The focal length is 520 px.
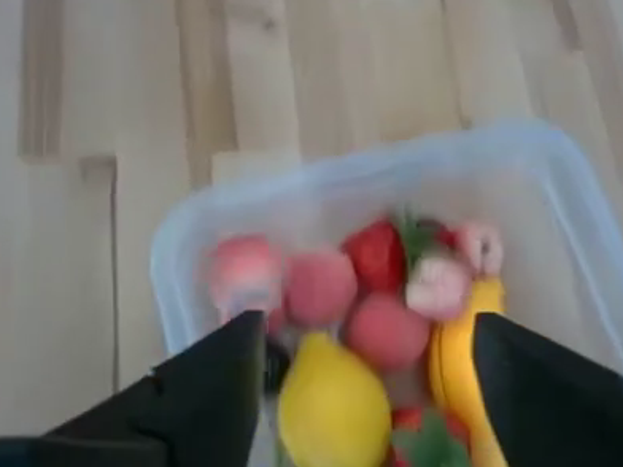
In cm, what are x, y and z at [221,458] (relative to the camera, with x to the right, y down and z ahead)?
(-1.3, 3.3, 7.6)

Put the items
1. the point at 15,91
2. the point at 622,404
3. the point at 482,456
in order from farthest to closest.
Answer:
1. the point at 15,91
2. the point at 482,456
3. the point at 622,404

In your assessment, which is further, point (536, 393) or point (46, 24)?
point (46, 24)

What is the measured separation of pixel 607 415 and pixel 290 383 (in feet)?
0.489

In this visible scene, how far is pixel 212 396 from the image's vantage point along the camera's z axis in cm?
7.1

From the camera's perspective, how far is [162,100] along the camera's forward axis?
0.848 ft

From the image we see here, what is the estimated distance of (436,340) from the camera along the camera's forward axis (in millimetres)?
218

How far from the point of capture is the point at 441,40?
29.5cm

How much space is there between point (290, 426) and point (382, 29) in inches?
8.56

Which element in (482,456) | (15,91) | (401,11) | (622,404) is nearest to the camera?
(622,404)

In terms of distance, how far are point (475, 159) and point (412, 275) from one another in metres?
0.100

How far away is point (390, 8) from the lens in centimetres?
29.6

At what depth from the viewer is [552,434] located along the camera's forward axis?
7.5 cm

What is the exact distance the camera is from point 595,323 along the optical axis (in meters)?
0.258

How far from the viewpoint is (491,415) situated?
95 mm

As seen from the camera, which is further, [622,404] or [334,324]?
[334,324]

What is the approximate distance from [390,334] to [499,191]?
0.371 feet

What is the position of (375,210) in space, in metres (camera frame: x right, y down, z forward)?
(0.032, -0.012, 0.259)

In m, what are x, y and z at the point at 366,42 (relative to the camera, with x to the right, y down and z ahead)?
(0.031, -0.106, 0.287)

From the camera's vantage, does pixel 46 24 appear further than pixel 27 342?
Yes

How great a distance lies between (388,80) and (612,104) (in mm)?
138

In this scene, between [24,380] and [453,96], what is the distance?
251mm

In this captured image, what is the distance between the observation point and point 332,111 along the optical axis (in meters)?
0.271
